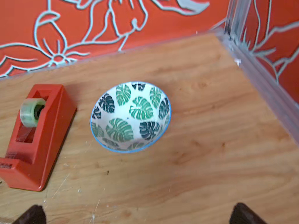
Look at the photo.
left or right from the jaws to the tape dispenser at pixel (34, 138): left
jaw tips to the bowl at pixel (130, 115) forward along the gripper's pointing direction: 9.4 in
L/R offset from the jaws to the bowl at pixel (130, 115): left 0.7 in
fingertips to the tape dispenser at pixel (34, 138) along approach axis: 7.0 in
